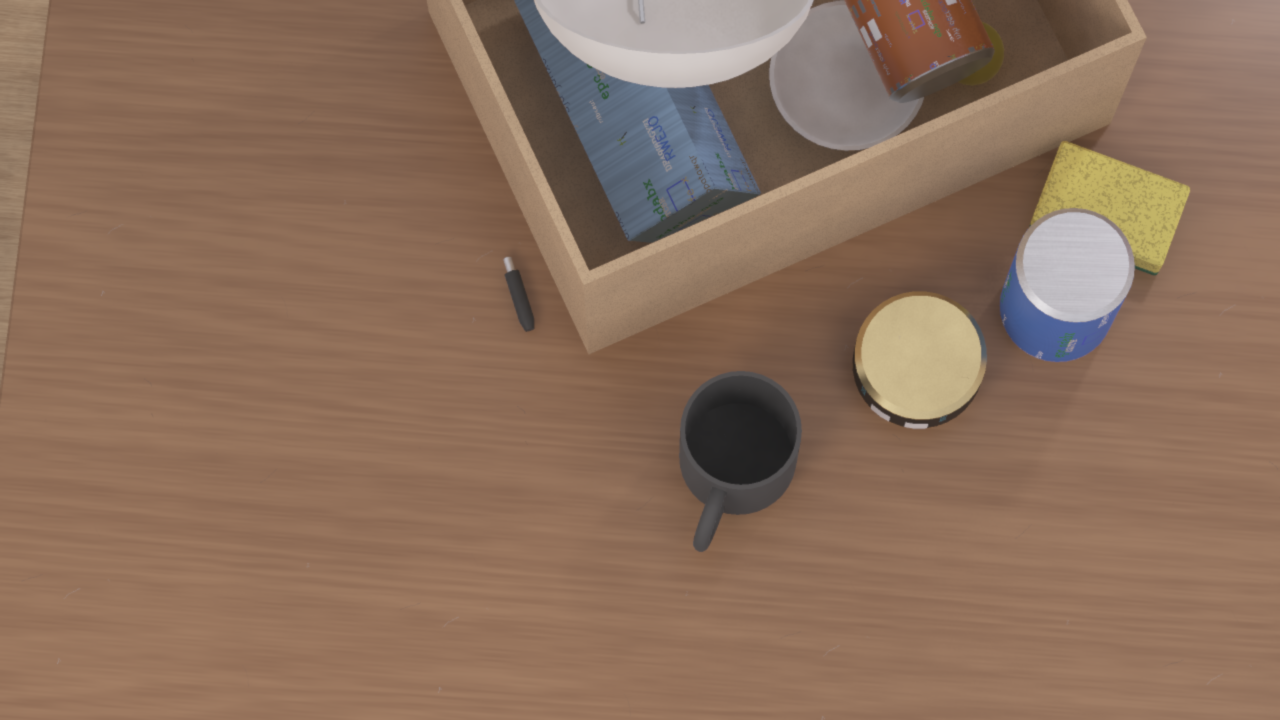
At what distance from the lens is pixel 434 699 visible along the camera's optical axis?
2.16 m

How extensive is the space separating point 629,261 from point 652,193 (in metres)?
0.12

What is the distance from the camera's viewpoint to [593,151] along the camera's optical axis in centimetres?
218.2

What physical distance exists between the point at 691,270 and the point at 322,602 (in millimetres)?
320

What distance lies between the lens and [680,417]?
2206mm

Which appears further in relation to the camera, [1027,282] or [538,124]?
[538,124]

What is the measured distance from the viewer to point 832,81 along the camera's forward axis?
7.397ft

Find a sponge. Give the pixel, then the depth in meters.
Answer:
(1117,199), 2.214 meters

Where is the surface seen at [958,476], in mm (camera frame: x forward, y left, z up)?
(2196, -206, -75)

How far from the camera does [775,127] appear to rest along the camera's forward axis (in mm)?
2251

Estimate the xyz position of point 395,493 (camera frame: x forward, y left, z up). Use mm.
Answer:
(2194, 158, -86)

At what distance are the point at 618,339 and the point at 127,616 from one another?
36.3cm

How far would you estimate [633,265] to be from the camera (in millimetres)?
2060

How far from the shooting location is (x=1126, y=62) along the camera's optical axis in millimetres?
2125

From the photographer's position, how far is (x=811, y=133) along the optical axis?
223.4 cm

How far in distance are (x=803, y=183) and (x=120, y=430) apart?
48.3 cm

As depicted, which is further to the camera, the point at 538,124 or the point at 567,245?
the point at 538,124

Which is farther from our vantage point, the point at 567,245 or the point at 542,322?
the point at 542,322

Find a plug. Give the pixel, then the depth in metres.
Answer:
[519, 296], 2.216 metres
